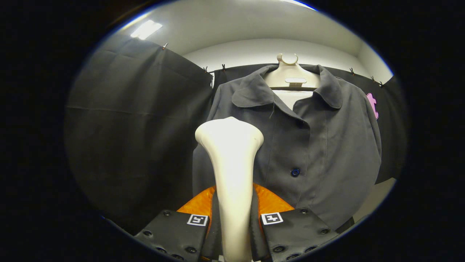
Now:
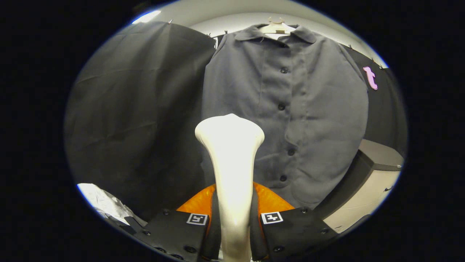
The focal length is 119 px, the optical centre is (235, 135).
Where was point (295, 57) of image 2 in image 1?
[315, 145]
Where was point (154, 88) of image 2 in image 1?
[142, 139]
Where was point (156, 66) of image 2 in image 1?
[145, 112]
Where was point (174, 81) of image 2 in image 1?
[165, 131]
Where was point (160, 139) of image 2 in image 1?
[152, 192]
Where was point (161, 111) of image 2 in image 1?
[151, 165]
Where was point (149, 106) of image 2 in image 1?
[138, 160]
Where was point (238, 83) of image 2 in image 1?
hidden
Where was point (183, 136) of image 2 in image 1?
[175, 190]
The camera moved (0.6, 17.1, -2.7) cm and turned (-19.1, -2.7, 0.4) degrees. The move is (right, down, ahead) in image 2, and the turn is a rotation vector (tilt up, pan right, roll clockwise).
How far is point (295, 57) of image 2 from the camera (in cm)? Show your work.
In image 1: (315, 145)
Lens distortion: too large to triangulate
Depth ≈ 19.3 cm
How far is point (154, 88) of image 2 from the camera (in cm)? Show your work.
In image 1: (142, 139)
Lens distortion: too large to triangulate
Depth ≈ 50.3 cm
